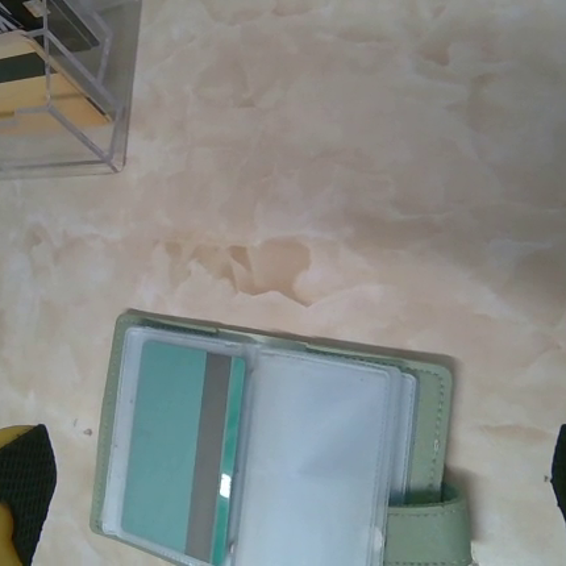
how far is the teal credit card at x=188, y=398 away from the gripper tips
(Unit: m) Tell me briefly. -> roughly 0.144 m
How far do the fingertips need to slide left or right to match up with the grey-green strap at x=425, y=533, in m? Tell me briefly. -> Around 0.042 m right.
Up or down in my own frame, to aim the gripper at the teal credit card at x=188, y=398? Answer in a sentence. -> The gripper should go down.
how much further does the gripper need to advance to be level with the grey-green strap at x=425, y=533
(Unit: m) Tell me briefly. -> 0.048 m or so.
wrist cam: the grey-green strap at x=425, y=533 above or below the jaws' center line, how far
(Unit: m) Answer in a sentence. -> Shift 0.090 m down to line up.
